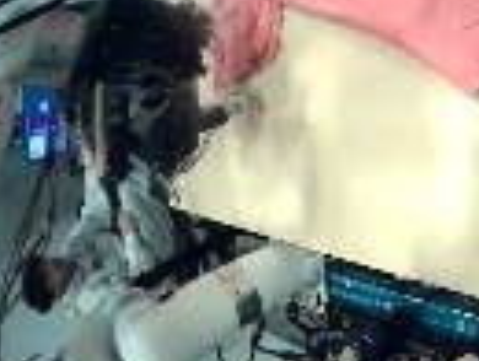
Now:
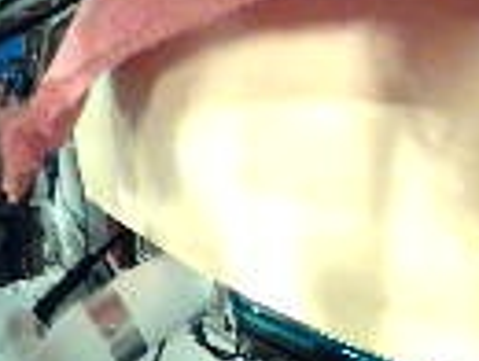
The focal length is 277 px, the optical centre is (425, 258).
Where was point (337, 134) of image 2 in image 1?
[430, 154]
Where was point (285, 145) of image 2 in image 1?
[397, 160]
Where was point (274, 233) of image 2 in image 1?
[385, 214]
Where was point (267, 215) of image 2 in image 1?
[381, 203]
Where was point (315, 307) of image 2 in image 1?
[409, 261]
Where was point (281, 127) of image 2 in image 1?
[395, 150]
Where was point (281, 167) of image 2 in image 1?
[394, 173]
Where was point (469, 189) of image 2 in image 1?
out of view
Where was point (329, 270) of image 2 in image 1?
[422, 233]
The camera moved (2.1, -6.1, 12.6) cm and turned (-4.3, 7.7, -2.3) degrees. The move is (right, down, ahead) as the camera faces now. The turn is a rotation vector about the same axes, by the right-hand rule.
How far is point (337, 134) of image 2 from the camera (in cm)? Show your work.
Match in image 1: (430, 154)
Lens distortion: too large to triangulate
Depth ≈ 13.9 cm
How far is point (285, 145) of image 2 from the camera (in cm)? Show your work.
Match in image 1: (397, 160)
Lens distortion: too large to triangulate
Depth ≈ 15.0 cm
